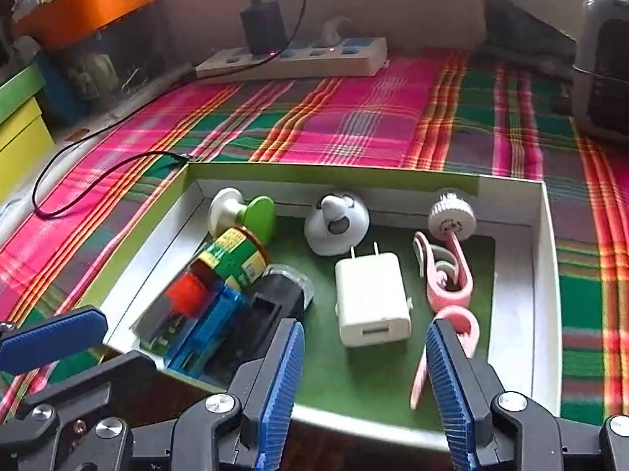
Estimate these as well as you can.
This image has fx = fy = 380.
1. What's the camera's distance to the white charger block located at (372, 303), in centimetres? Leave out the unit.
17.4
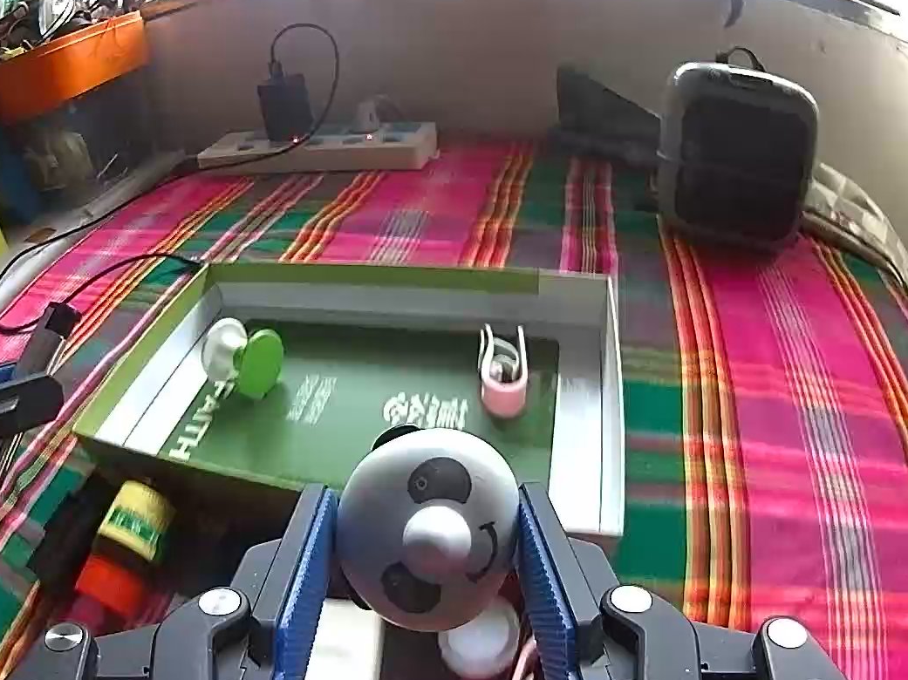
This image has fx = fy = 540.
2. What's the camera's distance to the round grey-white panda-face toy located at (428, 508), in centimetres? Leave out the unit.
10.7
